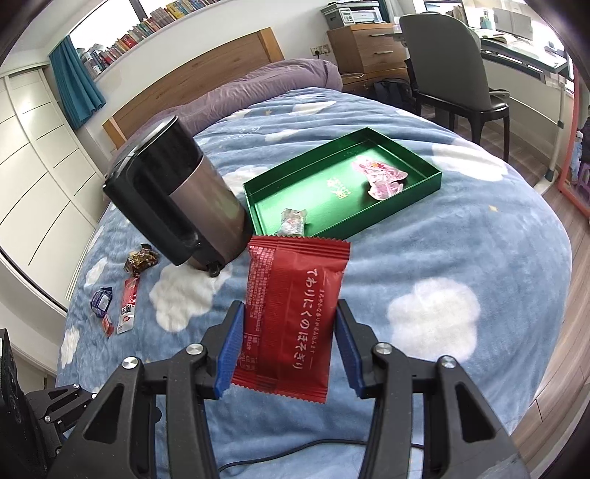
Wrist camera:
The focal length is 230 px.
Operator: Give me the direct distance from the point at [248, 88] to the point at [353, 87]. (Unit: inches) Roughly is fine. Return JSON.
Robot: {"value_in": 32}
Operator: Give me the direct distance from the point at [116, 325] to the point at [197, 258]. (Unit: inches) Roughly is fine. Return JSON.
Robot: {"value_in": 11}
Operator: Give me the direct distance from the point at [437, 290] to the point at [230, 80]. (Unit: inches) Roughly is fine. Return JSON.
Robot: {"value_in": 74}
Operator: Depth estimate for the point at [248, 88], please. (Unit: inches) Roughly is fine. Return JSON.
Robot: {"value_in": 40}
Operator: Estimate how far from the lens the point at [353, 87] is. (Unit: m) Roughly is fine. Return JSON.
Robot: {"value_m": 1.31}
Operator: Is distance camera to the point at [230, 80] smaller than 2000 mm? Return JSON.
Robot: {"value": true}
